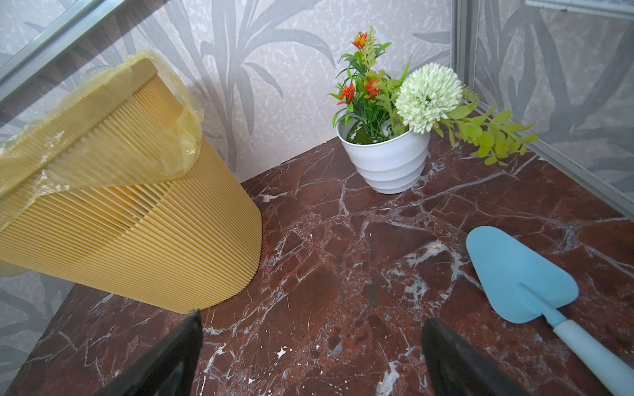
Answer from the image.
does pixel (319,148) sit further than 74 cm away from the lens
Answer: No.
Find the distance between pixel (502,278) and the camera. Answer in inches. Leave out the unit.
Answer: 9.1
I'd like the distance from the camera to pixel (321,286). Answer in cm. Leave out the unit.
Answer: 32.2
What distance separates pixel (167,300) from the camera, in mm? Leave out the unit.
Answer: 348
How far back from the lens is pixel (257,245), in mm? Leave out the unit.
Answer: 411
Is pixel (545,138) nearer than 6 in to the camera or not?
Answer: No.
